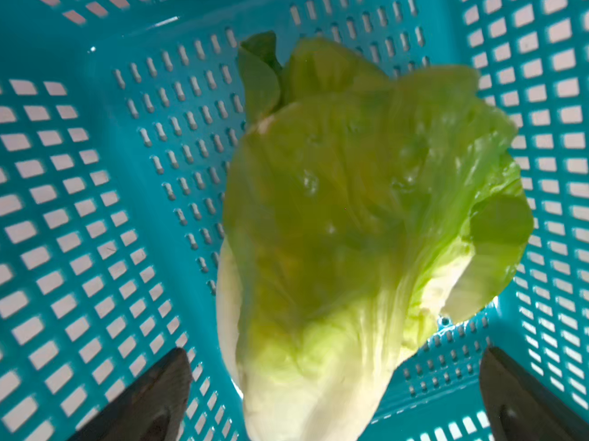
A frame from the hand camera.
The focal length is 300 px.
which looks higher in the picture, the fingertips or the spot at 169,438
the fingertips
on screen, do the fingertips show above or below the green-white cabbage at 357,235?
below
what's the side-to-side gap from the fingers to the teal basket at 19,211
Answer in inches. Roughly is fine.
left 5 inches
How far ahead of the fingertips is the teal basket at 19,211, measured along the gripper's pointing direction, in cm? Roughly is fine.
4 centimeters
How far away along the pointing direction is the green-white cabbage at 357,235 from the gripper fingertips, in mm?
17 millimeters
